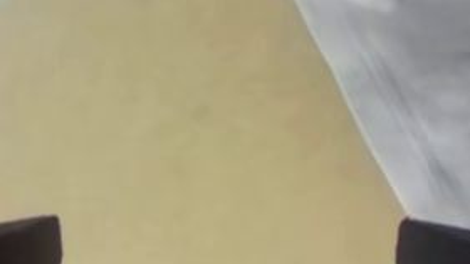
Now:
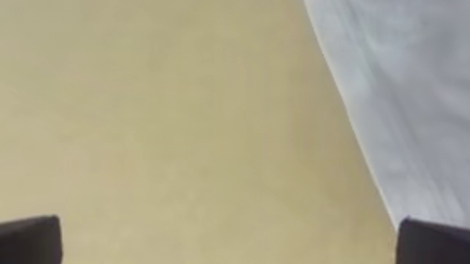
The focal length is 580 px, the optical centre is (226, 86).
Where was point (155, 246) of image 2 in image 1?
out of view
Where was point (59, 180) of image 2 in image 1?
out of view
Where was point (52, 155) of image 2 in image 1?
out of view
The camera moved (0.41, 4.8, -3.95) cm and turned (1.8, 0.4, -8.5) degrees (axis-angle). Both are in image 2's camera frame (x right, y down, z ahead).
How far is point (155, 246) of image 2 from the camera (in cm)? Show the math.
Match in image 1: out of view, so can't triangulate
Depth by eye ~ 22.5 cm
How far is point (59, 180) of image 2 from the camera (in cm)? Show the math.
Match in image 1: out of view, so can't triangulate
Depth by eye ~ 27.0 cm
